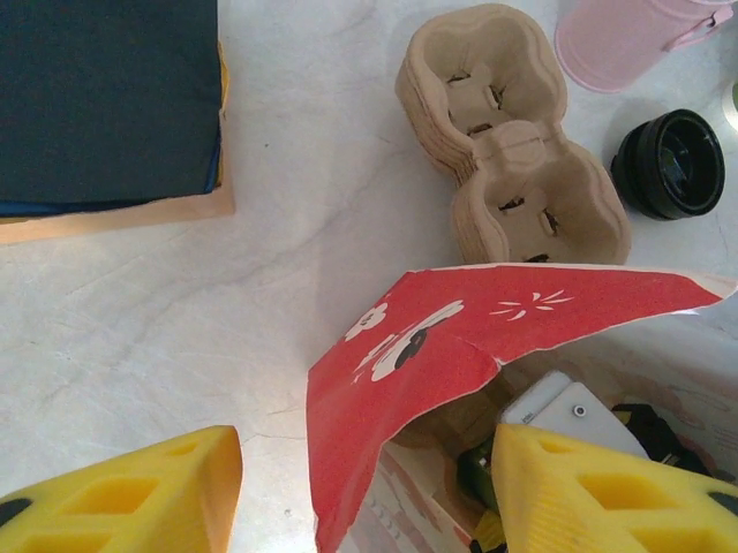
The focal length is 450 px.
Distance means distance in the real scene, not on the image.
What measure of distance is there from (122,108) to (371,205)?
197 mm

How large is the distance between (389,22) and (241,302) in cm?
28.1

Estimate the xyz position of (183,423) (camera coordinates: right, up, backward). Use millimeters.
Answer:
(-131, -107, -331)

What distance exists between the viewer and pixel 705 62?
0.446 meters

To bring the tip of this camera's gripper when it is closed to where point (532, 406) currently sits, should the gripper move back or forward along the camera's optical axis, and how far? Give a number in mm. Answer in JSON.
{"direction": "forward", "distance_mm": 115}

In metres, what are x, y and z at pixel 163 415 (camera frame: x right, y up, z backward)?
(-0.146, -0.101, -0.330)

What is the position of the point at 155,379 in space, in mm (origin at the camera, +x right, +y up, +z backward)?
(-153, -75, -333)

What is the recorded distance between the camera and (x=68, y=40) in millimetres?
322

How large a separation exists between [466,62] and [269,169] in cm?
17.6

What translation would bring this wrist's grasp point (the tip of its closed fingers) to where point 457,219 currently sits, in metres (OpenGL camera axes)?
(0.067, 0.077, -0.230)

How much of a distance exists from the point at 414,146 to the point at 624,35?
0.616 ft

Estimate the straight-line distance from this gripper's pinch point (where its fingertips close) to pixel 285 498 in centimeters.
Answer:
27.8

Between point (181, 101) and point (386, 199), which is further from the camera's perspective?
point (386, 199)

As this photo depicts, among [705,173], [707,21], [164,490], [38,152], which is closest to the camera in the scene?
[164,490]

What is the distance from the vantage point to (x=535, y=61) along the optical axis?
32.3 cm

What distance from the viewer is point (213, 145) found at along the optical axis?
12.35 inches

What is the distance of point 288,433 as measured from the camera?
1.116 feet

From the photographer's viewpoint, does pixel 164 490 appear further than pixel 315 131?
No

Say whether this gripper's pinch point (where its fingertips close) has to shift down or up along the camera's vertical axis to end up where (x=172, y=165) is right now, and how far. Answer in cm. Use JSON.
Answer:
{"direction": "up", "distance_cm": 11.2}

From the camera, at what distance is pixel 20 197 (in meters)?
0.300

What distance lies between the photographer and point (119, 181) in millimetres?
303

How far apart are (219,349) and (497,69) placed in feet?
0.999

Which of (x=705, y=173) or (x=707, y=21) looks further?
(x=705, y=173)

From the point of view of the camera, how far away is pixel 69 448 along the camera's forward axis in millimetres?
318

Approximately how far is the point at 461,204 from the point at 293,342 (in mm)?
163

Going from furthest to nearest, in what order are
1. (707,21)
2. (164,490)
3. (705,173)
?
(705,173) → (707,21) → (164,490)

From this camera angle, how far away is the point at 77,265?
1.108ft
